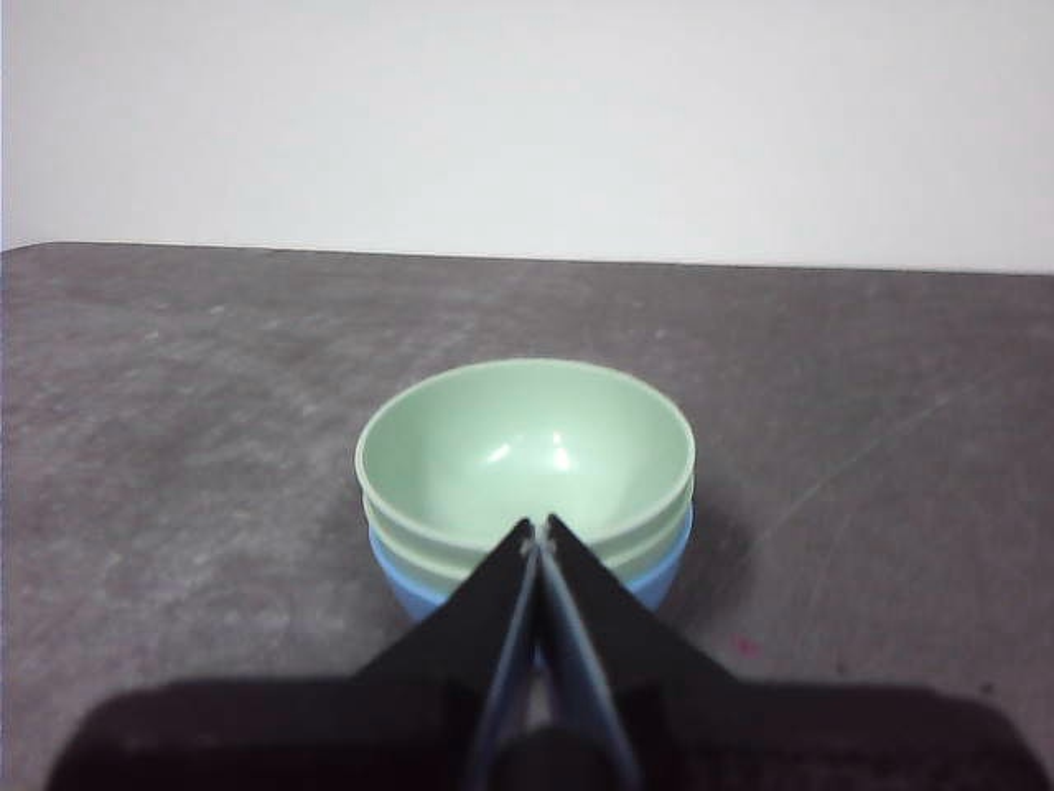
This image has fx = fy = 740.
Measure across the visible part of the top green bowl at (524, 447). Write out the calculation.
Real size ~ 12.9 cm
Edge pixels: (356, 472), (693, 451)
Size in pixels = sqrt((693 - 356)**2 + (472 - 451)**2) = 338 px
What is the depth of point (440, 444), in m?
0.35
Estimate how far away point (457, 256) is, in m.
0.83
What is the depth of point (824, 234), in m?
0.72
